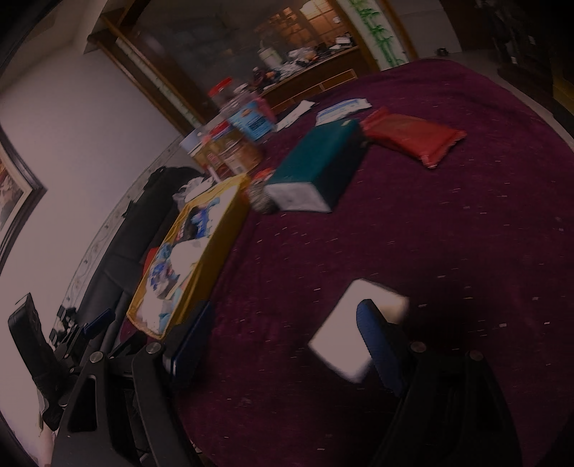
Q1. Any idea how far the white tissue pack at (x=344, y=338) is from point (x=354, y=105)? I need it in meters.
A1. My estimate is 0.463 m.

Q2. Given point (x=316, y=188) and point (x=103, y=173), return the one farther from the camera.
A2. Point (x=103, y=173), I'd say.

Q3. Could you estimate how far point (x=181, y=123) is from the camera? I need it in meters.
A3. 1.517 m, roughly.

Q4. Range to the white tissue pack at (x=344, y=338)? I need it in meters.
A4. That's 0.138 m.

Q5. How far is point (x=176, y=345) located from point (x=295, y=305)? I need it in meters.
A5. About 0.141 m, straight-line.

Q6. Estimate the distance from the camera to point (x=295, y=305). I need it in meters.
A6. The depth is 0.204 m.

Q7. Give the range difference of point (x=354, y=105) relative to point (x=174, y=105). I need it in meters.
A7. Approximately -1.032 m.

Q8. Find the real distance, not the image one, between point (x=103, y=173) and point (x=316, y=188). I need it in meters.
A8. approx 1.765 m

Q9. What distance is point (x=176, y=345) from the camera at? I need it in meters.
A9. 0.074 m or so.

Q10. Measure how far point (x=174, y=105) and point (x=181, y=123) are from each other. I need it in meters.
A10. It comes to 0.188 m.

